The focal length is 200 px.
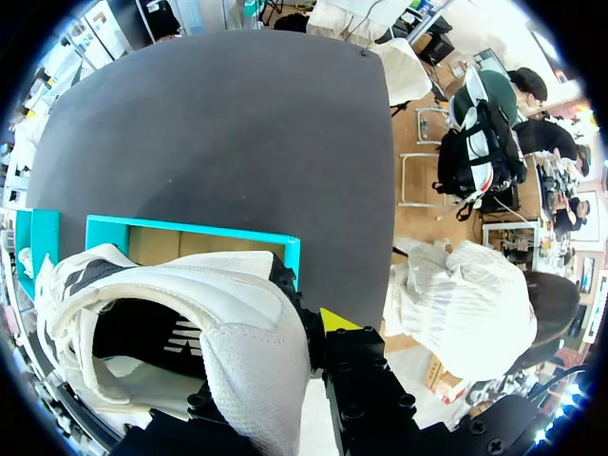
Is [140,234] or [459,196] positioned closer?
[140,234]

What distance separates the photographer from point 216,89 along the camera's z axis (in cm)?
36.2

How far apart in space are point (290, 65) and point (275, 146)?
0.27m

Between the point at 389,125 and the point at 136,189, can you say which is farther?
the point at 389,125

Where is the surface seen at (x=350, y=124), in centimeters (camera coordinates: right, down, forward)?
(11.2, -25.2, 41.2)

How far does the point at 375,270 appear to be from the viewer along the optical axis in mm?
416

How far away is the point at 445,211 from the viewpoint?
1250 millimetres

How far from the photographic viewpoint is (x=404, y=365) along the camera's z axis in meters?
1.28

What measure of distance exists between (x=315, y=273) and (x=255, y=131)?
320 mm

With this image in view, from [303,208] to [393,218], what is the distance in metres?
0.21

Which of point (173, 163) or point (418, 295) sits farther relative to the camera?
point (418, 295)

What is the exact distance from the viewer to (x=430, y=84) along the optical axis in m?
0.62

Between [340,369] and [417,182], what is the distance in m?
1.56

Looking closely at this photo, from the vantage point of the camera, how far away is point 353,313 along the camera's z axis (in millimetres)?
406

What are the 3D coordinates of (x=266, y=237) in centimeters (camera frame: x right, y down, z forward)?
(-4.4, 0.6, 24.2)

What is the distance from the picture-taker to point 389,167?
0.43m

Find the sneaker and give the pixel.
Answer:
(218, 323)

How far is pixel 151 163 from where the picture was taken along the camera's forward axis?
338mm
